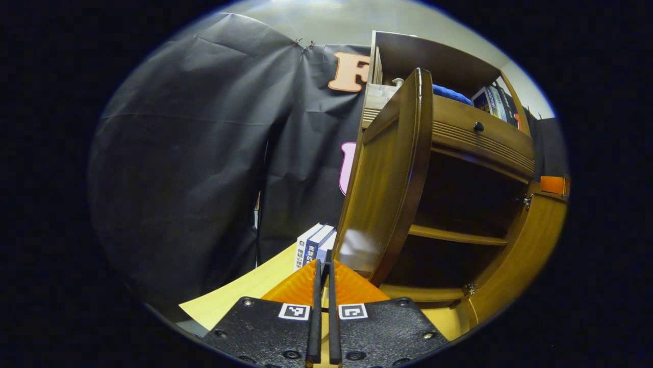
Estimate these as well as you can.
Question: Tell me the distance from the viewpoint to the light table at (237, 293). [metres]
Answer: Around 0.351 metres.

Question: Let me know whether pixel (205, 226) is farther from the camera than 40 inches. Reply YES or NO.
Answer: NO.

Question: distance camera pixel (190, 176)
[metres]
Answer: Around 0.358 metres.

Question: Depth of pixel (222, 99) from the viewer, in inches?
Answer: Around 15.3 inches.

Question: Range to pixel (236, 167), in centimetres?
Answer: Around 49.5 centimetres.

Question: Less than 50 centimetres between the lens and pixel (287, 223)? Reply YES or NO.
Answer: NO.

